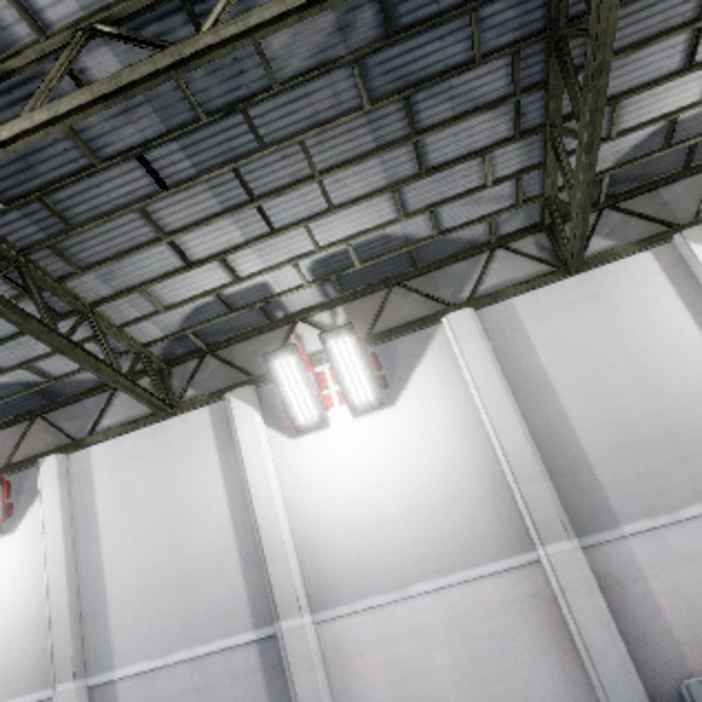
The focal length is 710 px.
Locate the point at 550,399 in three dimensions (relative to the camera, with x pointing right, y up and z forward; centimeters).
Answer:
(303, -69, 1200)

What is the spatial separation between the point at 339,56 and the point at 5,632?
11.3m

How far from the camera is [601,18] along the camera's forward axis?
7150 millimetres

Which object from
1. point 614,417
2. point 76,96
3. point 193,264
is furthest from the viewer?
point 614,417

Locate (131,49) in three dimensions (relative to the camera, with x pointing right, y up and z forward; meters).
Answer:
(-2.32, 3.19, 6.94)

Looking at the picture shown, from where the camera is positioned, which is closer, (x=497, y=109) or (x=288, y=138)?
(x=288, y=138)

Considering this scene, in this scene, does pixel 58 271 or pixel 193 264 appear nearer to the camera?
pixel 58 271

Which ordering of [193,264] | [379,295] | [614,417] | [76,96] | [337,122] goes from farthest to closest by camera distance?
[379,295], [614,417], [193,264], [337,122], [76,96]

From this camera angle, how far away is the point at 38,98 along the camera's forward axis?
6.19 metres

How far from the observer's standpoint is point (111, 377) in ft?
36.1

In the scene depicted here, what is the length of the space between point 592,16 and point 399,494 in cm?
751

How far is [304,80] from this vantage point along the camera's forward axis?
26.4ft

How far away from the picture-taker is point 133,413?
1345cm

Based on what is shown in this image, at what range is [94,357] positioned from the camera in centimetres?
1058

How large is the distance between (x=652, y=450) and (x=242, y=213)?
6.97m

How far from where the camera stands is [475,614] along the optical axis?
36.7ft

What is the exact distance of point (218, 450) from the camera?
1280 centimetres

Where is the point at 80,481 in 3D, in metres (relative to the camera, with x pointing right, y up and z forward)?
(-5.17, -2.44, 13.13)

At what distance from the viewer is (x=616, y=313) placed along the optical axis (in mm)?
12250

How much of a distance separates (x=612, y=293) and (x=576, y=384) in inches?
65.9

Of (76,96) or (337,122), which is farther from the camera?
(337,122)

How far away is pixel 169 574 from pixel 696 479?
8266 mm

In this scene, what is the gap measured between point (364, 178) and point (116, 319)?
16.0ft
